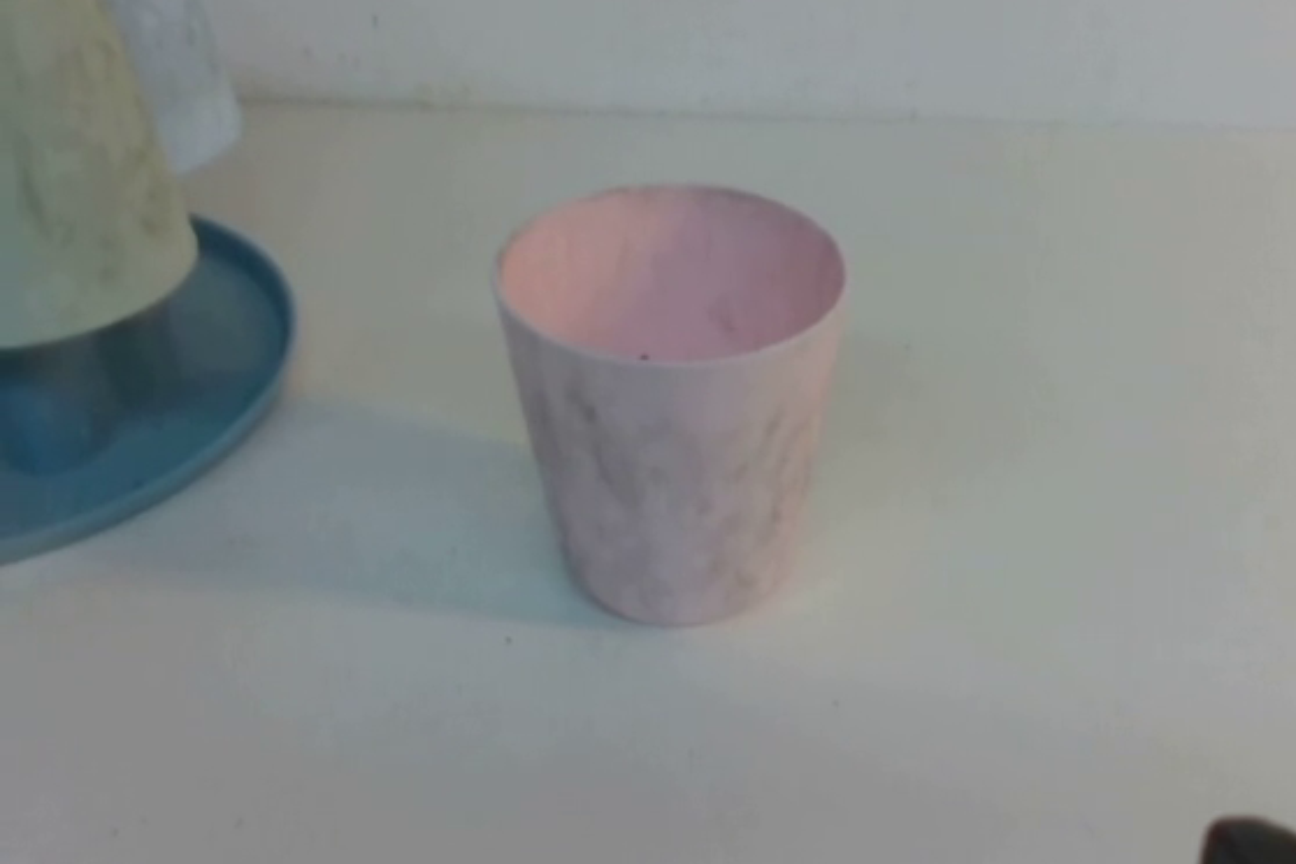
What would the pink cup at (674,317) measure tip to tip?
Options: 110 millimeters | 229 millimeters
110 millimeters

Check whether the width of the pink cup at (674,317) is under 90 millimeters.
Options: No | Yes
Yes

